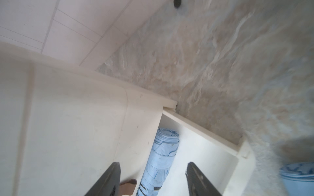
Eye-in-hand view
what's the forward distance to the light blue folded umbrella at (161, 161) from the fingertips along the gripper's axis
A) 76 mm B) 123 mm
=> A
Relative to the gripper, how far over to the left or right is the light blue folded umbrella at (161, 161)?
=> 16 mm to the right
